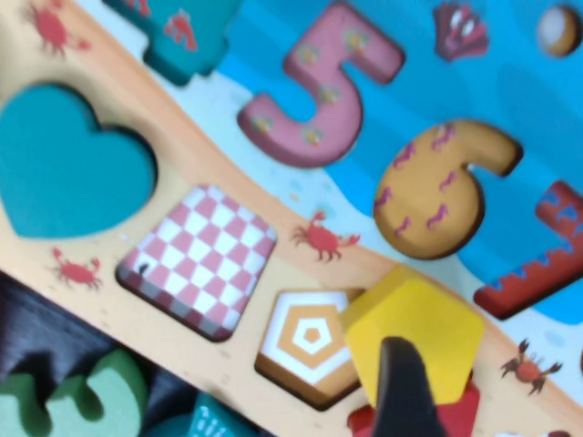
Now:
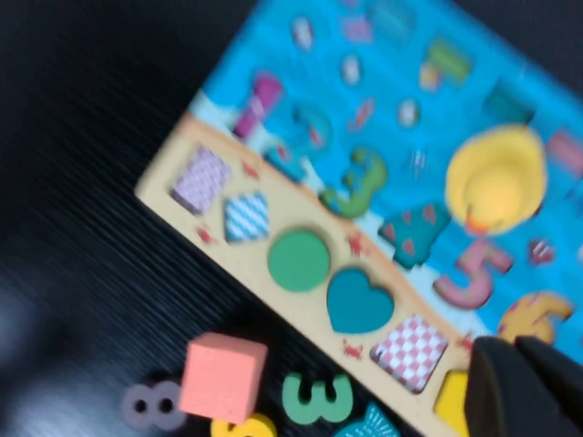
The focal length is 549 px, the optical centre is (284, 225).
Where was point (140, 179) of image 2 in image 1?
out of view
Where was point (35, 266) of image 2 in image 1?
out of view
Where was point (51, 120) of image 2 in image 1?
out of view
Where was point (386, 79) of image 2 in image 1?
out of view
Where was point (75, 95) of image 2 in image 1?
out of view
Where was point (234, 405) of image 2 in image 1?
out of view
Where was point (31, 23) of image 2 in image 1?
out of view
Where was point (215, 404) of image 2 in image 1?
out of view
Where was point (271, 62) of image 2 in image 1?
out of view
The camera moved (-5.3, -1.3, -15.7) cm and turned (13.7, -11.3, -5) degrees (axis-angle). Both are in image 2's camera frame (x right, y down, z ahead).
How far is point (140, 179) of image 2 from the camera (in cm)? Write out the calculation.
Match in image 1: out of view, so can't triangulate
Depth ≈ 33.7 cm
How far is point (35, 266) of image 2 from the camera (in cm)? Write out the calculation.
Match in image 1: out of view, so can't triangulate
Depth ≈ 34.8 cm
